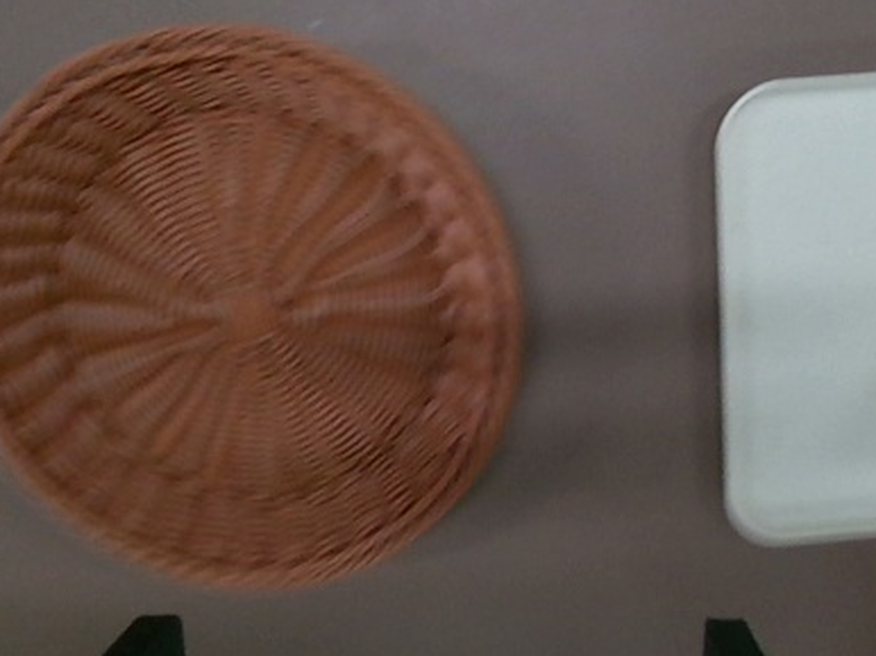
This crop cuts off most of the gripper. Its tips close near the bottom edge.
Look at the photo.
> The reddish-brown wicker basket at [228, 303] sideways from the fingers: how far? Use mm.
146 mm left
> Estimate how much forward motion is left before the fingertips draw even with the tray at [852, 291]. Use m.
around 0.347 m
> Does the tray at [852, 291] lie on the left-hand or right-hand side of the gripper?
right
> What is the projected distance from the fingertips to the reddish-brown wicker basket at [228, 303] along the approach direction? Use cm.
around 33.2 cm
